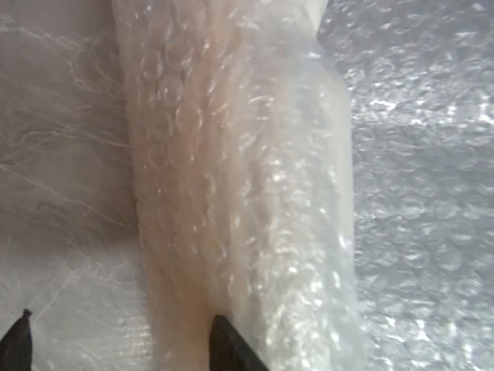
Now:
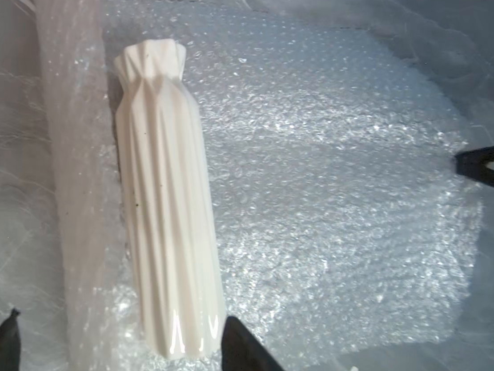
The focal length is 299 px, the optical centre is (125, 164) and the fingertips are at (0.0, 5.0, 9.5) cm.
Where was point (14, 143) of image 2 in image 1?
[53, 143]
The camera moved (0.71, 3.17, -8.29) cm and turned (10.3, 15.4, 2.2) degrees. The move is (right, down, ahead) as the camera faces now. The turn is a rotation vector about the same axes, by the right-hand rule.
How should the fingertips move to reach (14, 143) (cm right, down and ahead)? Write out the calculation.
Same point in image 1: (53, 143)
Lens distortion: small
With the camera's turn undone = (53, 143) rotated by (-10.3, -15.4, -2.2) degrees = (-41, 203)
Parallax in y = 203 - 143 = 60 px
Pixels from centre = 203 - 164 = 39 px
Depth = (focal length · move down - pixels from centre · move ahead) / parallax = (299 · 3.17 - 39 · (-8.29)) / 60 = (947.83 - (-323.31)) / 60 = 1271.14 / 60 = 21.2 cm
Right of the camera = (x - centre x) · depth / focal length = (14 - 125) · 21.2 / 299 = -7.9 cm
Down from the camera = (y - centre y) · depth / focal length = (143 - 164) · 21.2 / 299 = -1.5 cm
From the fingertips = (right, down, depth) - fingertips = (-7.9, -1.5, 21.2) - (0.0, 5.0, 9.5) = (-7.9, -6.5, 11.7) cm
Would the fingertips close on that exact spot? no
